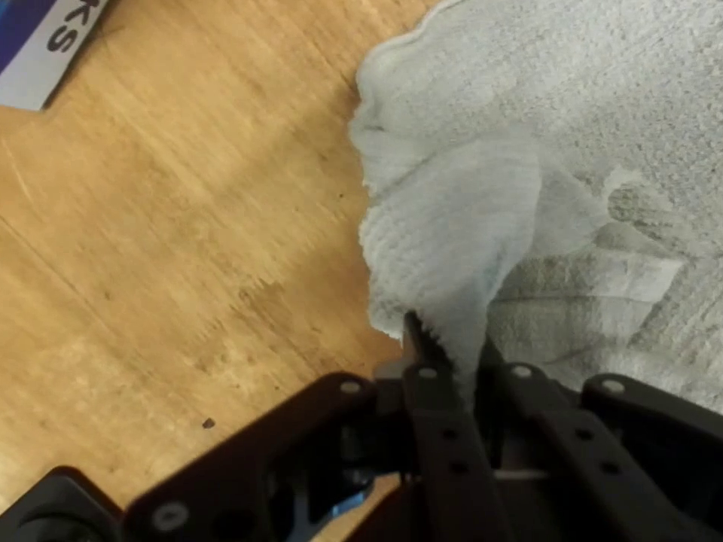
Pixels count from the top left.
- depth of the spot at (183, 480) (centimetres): 9.0
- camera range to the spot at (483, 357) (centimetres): 14.0
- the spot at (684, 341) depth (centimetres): 22.3
